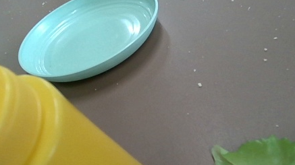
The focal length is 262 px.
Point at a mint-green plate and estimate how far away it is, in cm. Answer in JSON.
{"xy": [92, 33], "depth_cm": 37.6}
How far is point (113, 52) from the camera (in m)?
0.327
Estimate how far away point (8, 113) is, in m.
0.071
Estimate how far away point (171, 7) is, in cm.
36.8
